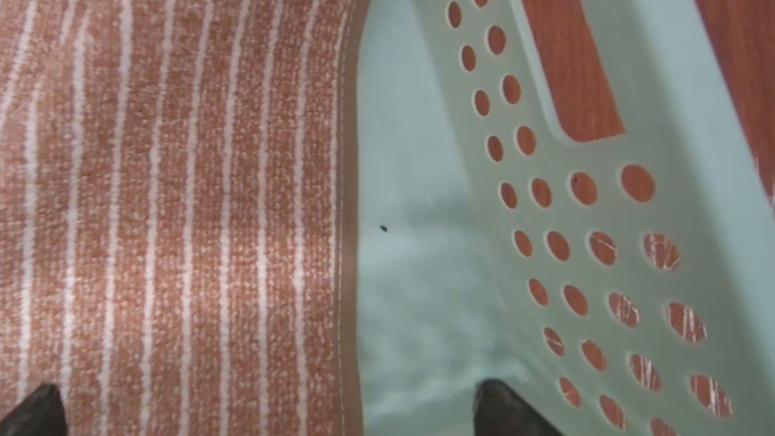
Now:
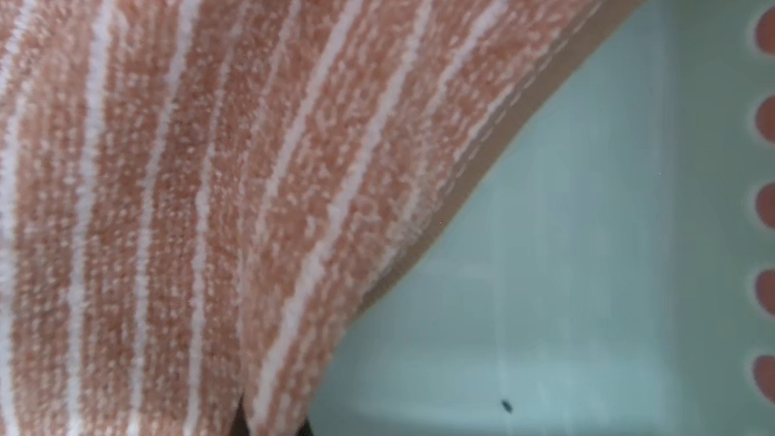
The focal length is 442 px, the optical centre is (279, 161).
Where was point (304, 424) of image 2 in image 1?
moved
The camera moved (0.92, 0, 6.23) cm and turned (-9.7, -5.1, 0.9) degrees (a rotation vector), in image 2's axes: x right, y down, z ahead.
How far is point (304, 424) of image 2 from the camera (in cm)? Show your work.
Match in image 1: it moved, so can't triangulate
Estimated depth: about 8.2 cm
